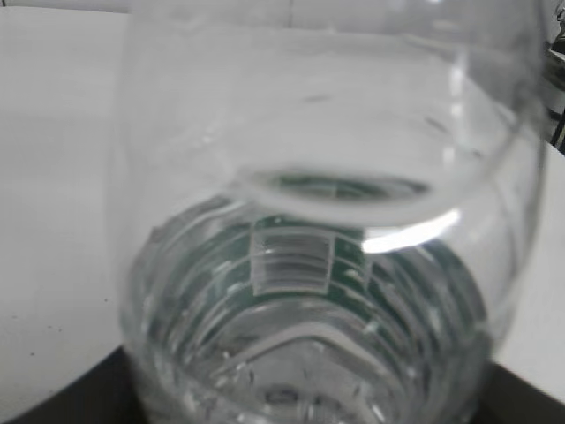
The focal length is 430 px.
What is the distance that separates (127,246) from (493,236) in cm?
20.0

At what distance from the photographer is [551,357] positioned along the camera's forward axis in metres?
0.18

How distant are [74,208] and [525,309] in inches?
9.02

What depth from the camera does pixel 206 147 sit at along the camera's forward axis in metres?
0.31

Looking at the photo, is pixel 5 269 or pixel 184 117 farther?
pixel 184 117

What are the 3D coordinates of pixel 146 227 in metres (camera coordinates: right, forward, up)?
(-0.070, 0.226, -0.016)

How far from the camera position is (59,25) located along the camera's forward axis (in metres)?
0.52

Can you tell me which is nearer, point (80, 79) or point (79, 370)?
point (79, 370)

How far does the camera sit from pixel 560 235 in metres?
0.25

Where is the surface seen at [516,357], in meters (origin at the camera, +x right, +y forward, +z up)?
(0.095, 0.178, -0.065)

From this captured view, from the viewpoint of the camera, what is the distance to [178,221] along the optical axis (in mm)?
232

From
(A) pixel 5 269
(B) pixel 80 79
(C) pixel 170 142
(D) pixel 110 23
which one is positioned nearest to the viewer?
(A) pixel 5 269

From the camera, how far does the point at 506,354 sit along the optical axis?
179mm

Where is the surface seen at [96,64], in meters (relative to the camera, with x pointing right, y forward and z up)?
(-0.178, 0.420, 0.128)

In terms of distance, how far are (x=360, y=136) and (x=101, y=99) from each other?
0.691 ft

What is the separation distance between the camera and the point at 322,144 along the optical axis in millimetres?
329

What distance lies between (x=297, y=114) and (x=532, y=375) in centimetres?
25.6

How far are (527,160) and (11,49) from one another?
0.48m

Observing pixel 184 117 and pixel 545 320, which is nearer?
pixel 545 320

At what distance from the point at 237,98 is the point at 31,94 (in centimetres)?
16.3

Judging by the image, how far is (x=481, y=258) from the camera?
0.23 m

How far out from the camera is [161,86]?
381 millimetres

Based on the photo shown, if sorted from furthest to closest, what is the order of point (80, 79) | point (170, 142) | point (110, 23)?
point (110, 23) > point (80, 79) > point (170, 142)
